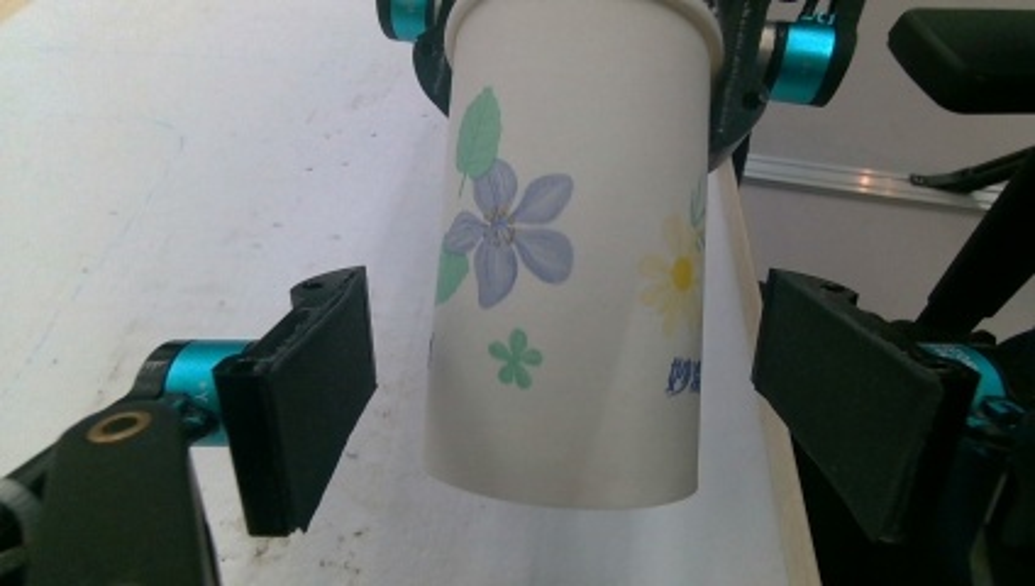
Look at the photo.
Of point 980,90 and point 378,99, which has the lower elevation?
Point 378,99

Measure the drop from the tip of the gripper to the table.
About 98 mm

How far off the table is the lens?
About 194 mm

